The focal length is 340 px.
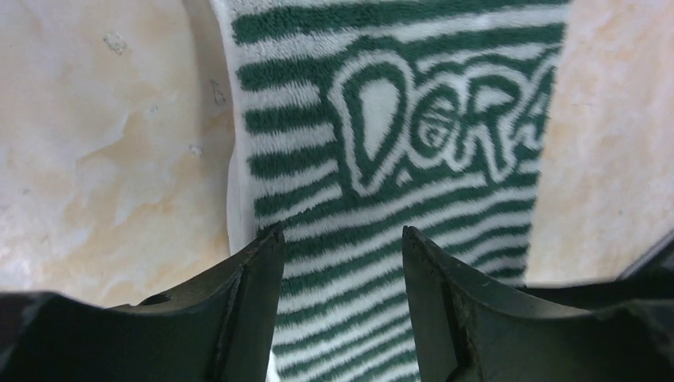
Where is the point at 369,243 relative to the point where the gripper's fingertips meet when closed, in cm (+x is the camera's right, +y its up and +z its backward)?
(1.4, -0.7, -2.4)

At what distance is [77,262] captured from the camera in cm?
13.2

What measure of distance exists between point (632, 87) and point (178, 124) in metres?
0.35

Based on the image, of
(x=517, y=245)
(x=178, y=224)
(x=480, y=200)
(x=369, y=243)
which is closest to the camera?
(x=178, y=224)

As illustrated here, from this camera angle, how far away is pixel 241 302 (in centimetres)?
8.6

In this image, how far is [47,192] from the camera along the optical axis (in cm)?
12.2

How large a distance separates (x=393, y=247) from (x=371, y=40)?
10.0 cm

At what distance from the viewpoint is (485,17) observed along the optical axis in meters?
0.16

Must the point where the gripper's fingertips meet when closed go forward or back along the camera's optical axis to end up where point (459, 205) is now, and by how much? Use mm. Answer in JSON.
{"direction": "forward", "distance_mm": 42}

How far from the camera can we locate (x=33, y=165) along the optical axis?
11.9 cm

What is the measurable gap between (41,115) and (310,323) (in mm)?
138

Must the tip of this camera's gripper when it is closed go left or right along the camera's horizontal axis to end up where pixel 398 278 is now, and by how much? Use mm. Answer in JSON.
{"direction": "right", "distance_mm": 31}

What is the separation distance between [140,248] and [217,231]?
0.101 feet

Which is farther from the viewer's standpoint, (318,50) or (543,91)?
(543,91)

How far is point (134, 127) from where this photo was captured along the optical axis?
0.13 meters

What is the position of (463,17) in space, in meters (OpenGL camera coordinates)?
(0.056, 0.081, -0.158)

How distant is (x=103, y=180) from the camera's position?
129mm

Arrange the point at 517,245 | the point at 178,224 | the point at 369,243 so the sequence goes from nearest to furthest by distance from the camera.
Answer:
1. the point at 178,224
2. the point at 369,243
3. the point at 517,245

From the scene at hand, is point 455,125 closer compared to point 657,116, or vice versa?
point 455,125

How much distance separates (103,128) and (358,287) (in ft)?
0.43

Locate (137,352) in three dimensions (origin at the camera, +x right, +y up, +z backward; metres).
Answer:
(-0.029, -0.023, -0.049)

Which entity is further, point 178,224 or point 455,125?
point 455,125

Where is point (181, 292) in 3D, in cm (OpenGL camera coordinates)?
(-3.8, -2.4, -7.9)

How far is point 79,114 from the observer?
121 millimetres

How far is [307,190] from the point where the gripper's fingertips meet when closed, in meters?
0.03

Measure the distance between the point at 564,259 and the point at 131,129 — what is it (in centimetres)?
34.3

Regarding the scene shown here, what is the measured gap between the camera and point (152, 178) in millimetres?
136
